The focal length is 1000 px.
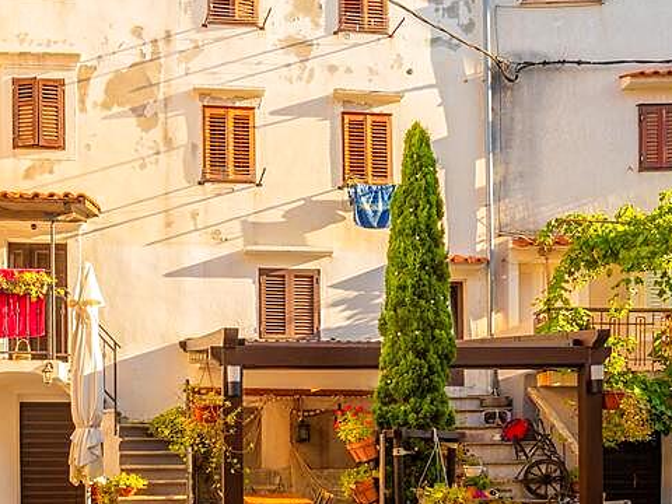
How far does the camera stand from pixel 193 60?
1585cm

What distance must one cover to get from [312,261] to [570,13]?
608 cm

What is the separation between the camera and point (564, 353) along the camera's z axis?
1142cm

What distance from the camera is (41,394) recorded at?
14.8 meters

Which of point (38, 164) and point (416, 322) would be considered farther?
point (38, 164)

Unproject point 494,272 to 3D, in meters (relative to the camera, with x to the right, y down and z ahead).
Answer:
(2.60, 0.33, 16.91)

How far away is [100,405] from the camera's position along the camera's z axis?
12603 millimetres

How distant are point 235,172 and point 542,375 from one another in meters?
5.72

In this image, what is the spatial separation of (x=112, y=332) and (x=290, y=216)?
3.39 metres

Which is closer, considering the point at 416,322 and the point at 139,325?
the point at 416,322

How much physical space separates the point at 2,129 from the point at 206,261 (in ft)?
12.5

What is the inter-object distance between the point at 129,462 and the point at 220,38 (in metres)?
6.82

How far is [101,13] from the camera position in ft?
51.0

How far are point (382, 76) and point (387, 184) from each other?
1.80 m

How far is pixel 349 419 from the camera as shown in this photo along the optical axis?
898 centimetres

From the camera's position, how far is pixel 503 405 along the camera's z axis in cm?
1632

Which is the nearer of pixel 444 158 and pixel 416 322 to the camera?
pixel 416 322

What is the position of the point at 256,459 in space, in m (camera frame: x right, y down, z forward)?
(-1.22, 3.19, 15.34)

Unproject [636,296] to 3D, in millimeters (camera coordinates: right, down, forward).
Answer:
(4835, 710, 16878)

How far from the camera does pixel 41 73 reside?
15.2m

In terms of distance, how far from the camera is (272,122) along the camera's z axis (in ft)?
53.0
